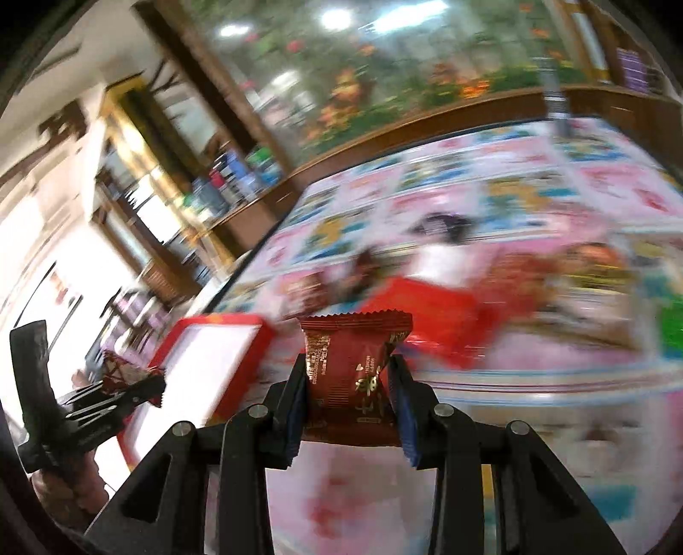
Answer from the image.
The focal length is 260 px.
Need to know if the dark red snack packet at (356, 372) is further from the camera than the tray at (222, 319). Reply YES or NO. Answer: NO
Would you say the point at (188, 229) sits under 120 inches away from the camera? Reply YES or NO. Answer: YES
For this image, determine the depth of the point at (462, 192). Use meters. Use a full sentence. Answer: The estimated depth of the point at (462, 192) from the camera is 0.299 meters.
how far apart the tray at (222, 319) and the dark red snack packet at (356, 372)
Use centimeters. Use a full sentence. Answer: The direct distance between the tray at (222, 319) and the dark red snack packet at (356, 372) works out to 28.6 centimeters.
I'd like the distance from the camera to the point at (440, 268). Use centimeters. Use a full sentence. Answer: The point at (440, 268) sits 20.3 centimeters from the camera.
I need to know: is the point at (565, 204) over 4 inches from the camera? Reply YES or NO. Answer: YES
